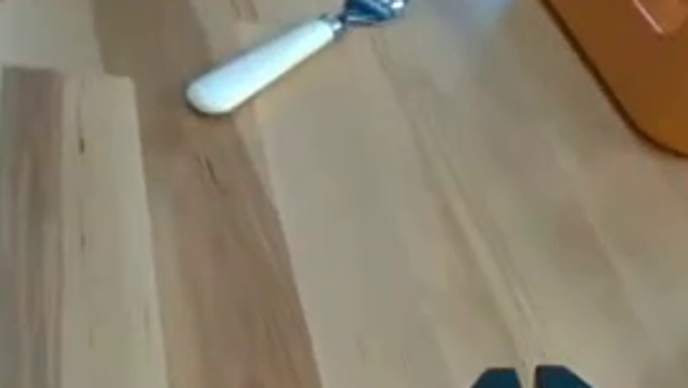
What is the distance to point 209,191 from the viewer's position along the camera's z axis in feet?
0.96

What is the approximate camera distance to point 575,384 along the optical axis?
9.4cm

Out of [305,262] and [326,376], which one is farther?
[305,262]

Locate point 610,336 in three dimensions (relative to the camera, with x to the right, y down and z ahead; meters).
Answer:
(0.099, 0.052, 0.291)

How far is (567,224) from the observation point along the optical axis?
0.33 m

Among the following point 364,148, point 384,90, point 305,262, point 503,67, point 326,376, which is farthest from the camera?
point 503,67

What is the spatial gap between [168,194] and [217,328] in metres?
0.06

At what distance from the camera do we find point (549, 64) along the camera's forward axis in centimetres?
42.6

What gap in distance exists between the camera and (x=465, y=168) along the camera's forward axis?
0.34 m

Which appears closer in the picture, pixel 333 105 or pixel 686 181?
pixel 333 105

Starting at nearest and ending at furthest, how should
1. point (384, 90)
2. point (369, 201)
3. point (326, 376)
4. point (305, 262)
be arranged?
point (326, 376) < point (305, 262) < point (369, 201) < point (384, 90)

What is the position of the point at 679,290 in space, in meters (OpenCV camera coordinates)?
(0.138, 0.039, 0.322)

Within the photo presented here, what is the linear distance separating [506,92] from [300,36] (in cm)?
10.2

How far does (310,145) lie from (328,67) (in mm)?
56

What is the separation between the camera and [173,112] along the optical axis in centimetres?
31.7

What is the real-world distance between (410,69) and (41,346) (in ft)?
0.71

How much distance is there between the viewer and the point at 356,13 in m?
0.41

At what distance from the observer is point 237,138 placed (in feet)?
1.04

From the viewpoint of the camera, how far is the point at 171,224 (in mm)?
276

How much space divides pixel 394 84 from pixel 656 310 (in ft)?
0.49

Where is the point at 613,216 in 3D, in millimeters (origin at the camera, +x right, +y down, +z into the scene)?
(117, 10, 346)

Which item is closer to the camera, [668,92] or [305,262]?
[305,262]

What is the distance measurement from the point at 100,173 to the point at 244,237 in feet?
0.17
